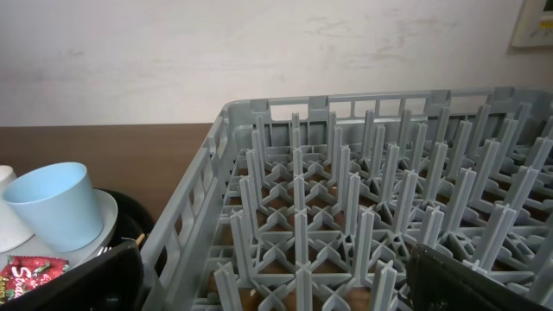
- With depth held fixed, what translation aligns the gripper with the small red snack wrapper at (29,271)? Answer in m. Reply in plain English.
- Jog 0.230 m to the left and 0.137 m down.
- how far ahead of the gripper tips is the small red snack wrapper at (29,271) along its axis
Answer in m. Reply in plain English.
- Looks like 0.119 m.
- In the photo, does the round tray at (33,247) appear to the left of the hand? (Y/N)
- Y
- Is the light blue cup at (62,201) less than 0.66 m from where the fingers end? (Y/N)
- Y
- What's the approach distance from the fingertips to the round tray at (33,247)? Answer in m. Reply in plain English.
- 0.186 m along the approach axis.
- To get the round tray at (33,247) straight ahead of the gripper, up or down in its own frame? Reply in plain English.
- In the tool frame, the vertical direction toward the round tray at (33,247) is down.
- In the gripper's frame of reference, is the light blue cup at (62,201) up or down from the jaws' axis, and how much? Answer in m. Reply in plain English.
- The TCP, moving up or down in the gripper's own frame to center on the light blue cup at (62,201), needs to go 0.092 m down.
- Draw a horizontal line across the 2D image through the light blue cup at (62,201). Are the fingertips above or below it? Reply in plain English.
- In the 2D image, the fingertips are below the light blue cup at (62,201).
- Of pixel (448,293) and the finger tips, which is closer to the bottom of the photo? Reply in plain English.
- Pixel (448,293) is closer to the bottom edge than the finger tips.
